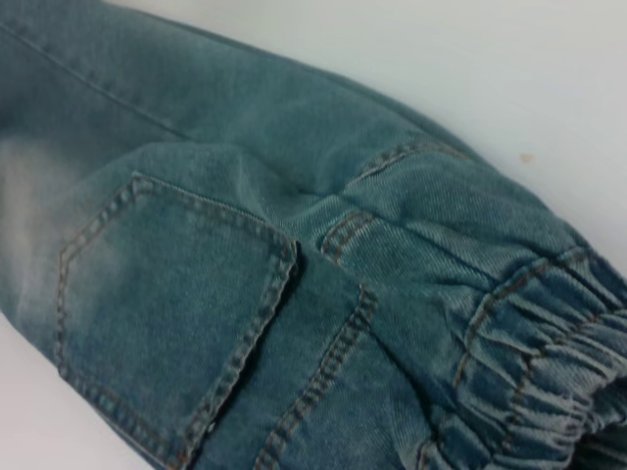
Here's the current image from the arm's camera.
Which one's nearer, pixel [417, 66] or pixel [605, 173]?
pixel [605, 173]

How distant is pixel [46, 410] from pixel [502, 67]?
28.7 cm

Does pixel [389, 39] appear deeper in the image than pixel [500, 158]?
yes

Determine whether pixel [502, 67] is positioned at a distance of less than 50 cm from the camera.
yes

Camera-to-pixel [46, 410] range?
30.5 cm

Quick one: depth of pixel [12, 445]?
30.4 cm

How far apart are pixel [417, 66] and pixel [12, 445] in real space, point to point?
28.6 cm

